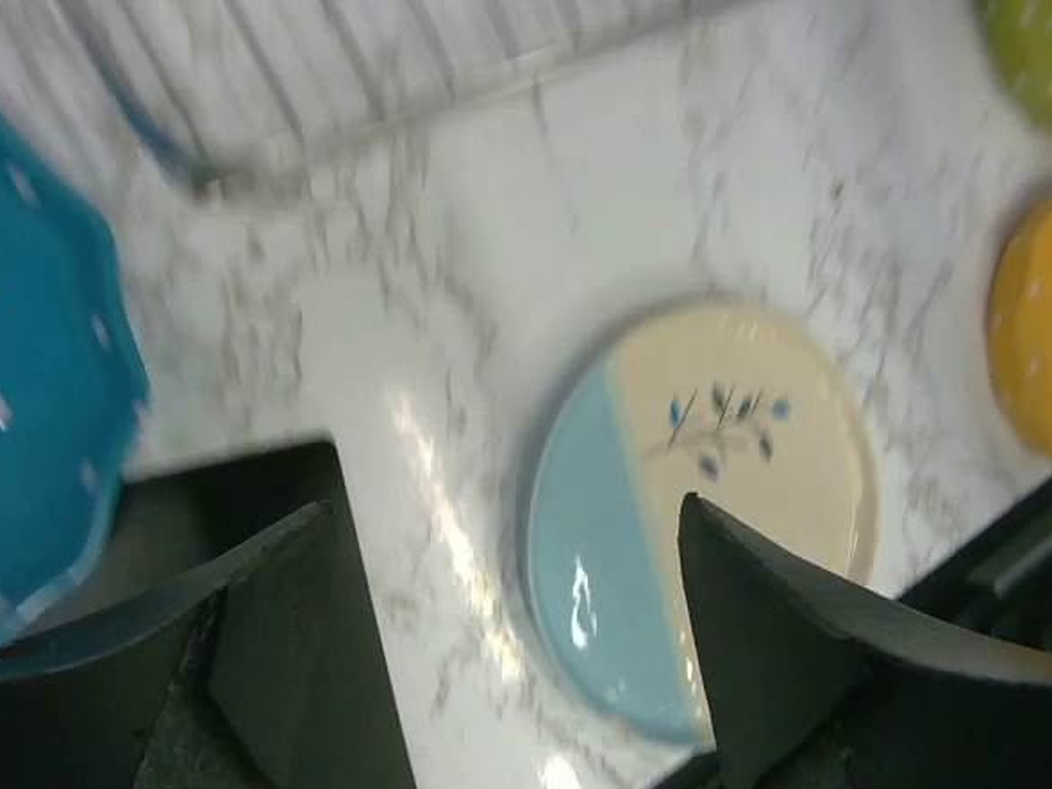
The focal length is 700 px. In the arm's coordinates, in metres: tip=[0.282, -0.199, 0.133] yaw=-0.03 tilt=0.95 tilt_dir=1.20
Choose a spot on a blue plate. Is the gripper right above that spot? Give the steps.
Blue plate: pixel (2, 357)
Spot straight below the gripper: (364, 478)
Offset right in the picture ≈ -0.112 m
Offset up in the picture ≈ 0.042 m
Picture right, in the arm's axes = (cos(yaw), sin(yaw)) = (cos(-0.03), sin(-0.03)) = (1.000, -0.030)
Picture up, in the arm's axes = (-sin(yaw), cos(yaw)) = (0.030, 1.000)
Move = offset right × picture right + offset up × picture up = -0.112 × (1.000, -0.030) + 0.042 × (0.030, 1.000) = (-0.111, 0.045) m
New position = tip + move = (0.282, -0.199) + (-0.111, 0.045) = (0.171, -0.154) m
Length of the move = √((-0.111)² + 0.045²) = 0.120 m
Lined up (within 0.02 m)? 0.120 ≥ 0.02, so no
